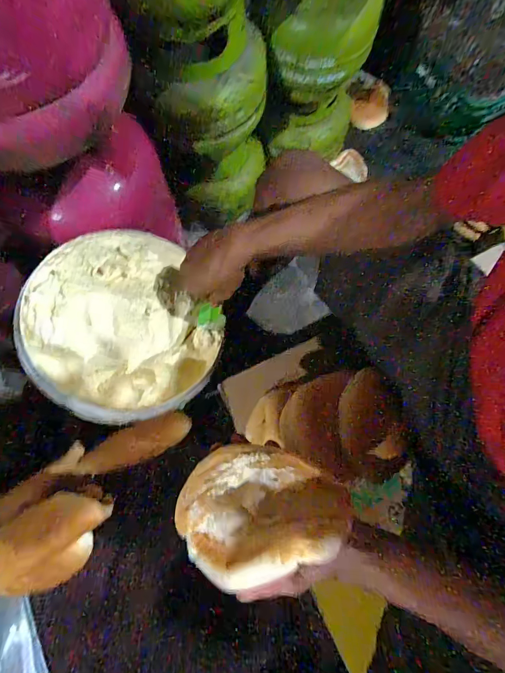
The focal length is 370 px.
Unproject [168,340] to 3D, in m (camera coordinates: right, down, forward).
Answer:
(-0.134, 0.007, 0.583)

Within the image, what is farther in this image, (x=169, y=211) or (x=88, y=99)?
(x=169, y=211)

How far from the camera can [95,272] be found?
0.538 meters

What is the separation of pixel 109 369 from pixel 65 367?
6.2cm

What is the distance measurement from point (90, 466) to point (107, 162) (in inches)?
19.53

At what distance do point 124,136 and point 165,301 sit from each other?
0.267m

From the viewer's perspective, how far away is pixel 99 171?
620mm

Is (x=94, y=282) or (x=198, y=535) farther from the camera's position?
(x=94, y=282)

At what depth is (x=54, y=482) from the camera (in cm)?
55.6

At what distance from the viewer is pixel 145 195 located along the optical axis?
67.9 centimetres

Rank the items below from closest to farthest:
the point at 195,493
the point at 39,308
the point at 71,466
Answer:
the point at 195,493, the point at 39,308, the point at 71,466

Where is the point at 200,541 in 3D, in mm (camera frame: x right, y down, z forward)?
(-47, 182, 326)

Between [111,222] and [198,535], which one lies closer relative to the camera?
[198,535]

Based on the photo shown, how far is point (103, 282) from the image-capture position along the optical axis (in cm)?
53.6

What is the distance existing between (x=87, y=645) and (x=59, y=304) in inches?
20.71

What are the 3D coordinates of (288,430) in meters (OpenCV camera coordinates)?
(0.046, 0.122, 0.474)

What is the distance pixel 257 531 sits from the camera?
33.9cm

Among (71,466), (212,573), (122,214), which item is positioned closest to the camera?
(212,573)

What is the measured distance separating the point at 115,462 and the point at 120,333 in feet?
0.686

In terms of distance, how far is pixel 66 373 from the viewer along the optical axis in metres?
0.550

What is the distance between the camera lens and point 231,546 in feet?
1.064

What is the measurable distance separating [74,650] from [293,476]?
0.502 metres

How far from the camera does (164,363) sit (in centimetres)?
62.8
